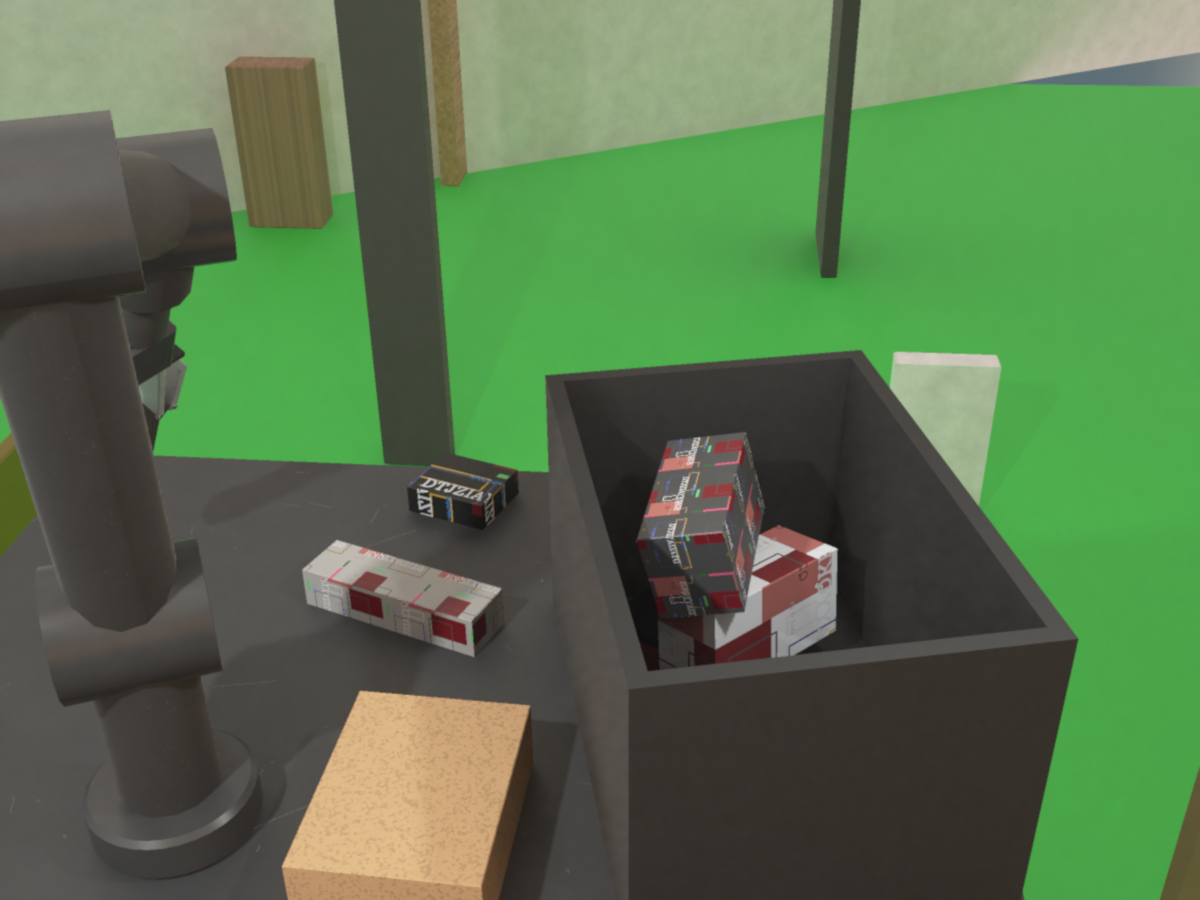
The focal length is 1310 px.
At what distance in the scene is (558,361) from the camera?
317.6 centimetres

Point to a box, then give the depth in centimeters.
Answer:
(463,490), 124.9 centimeters

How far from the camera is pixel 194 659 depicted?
82.1 cm

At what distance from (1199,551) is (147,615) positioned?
7.139ft

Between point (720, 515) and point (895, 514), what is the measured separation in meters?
0.159

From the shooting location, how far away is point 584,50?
4399mm

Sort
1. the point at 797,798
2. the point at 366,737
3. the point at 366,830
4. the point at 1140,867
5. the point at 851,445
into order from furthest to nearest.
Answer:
1. the point at 1140,867
2. the point at 851,445
3. the point at 366,737
4. the point at 366,830
5. the point at 797,798

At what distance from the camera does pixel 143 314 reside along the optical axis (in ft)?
3.042

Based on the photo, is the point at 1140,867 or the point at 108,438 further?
the point at 1140,867

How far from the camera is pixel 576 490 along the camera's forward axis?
0.887 metres

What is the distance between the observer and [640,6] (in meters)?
4.419

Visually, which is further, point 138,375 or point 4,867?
point 138,375

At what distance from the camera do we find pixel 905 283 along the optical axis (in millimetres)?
3565

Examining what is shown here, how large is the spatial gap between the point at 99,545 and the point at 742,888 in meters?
0.435

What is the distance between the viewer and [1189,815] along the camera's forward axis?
148.2 cm

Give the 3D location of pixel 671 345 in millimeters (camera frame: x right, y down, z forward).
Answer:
(177, -259, 3246)

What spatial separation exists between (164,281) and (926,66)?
15.347ft

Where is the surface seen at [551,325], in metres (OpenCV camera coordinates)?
(-0.124, -0.319, 3.354)
